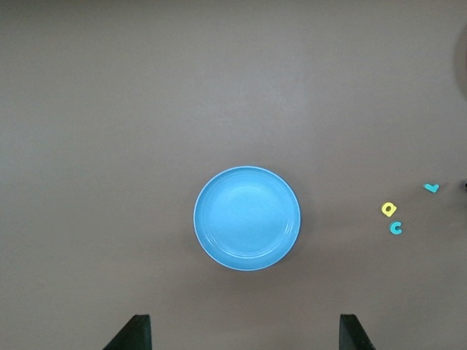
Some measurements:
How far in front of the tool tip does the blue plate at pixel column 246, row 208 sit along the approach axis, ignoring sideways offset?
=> Close to 17.6 inches.
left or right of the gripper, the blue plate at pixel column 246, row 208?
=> I'm going with left.
